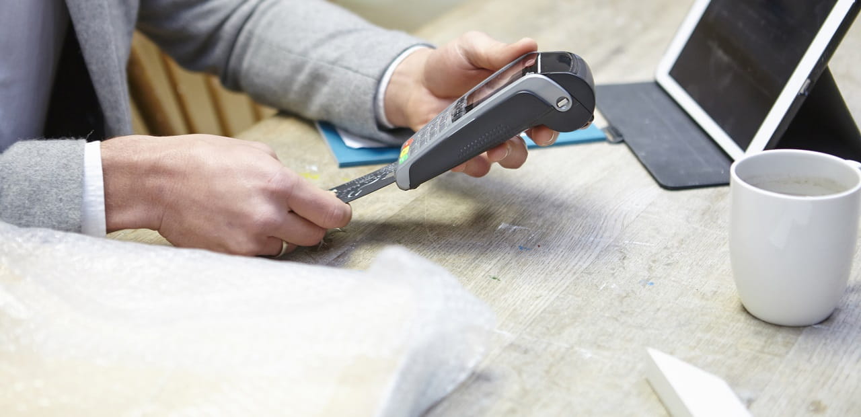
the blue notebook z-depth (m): 0.881
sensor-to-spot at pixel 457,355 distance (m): 0.599
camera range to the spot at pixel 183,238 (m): 0.729
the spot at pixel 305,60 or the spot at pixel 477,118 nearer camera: spot at pixel 477,118
